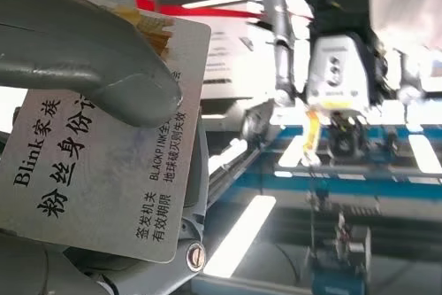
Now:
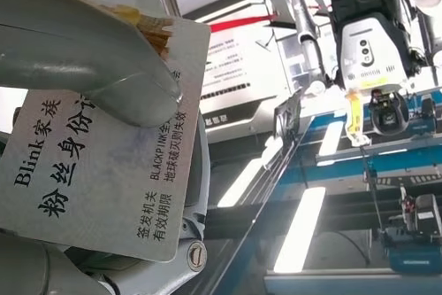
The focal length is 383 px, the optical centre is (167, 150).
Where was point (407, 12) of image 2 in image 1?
[382, 40]
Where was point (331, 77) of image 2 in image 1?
[298, 90]
